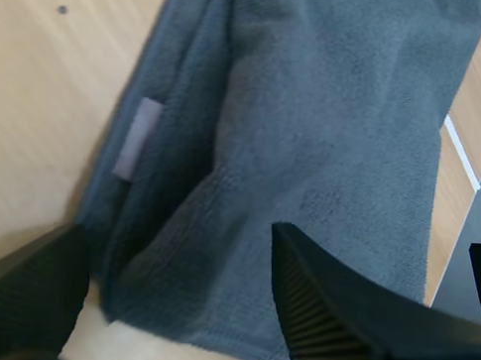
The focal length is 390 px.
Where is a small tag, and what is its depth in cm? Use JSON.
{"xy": [149, 110], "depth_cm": 14.3}
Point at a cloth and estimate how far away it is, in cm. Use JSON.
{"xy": [312, 43], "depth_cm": 16.5}
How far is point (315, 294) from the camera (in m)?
0.074
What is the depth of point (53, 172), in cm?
12.0
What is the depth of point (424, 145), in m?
0.231
